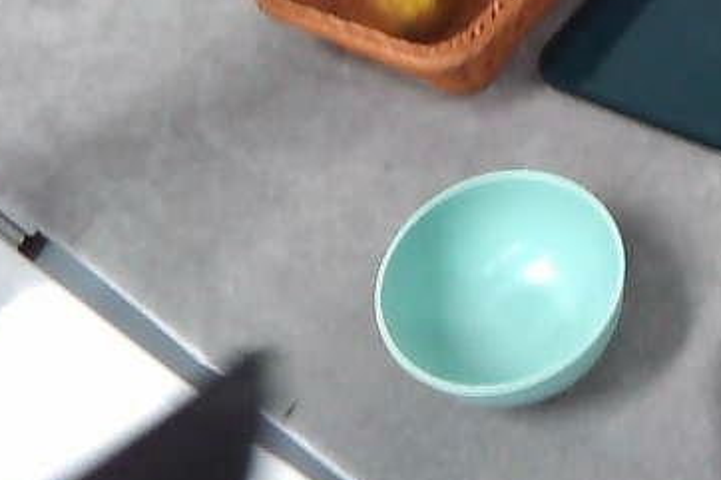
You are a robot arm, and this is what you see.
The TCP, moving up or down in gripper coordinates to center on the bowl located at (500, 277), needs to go 15.4 centimetres down.
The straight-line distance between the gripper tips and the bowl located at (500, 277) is 34.2 centimetres.
